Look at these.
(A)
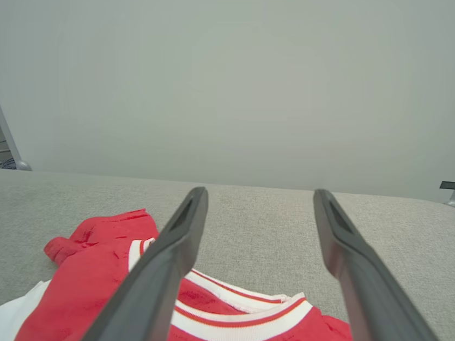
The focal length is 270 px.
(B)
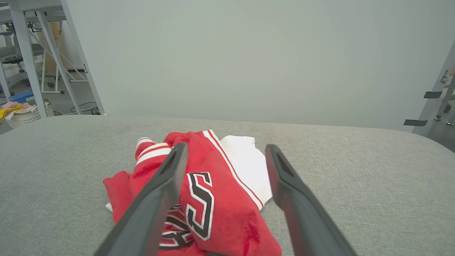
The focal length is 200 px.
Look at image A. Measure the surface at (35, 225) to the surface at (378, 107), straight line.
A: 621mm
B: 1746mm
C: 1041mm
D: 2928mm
A
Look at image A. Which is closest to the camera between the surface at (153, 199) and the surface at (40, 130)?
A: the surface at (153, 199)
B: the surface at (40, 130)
A
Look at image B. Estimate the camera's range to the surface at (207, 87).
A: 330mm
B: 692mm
B
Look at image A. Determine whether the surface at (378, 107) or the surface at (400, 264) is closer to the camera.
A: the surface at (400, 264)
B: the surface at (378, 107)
A
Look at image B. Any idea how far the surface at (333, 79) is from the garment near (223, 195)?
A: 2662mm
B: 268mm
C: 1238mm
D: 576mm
D
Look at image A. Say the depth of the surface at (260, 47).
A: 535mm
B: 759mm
A
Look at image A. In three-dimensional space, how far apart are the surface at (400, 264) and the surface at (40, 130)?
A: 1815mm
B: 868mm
B
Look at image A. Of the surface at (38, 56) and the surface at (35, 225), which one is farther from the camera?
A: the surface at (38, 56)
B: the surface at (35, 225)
A
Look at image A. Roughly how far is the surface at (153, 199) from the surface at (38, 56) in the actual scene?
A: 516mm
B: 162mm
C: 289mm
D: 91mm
A
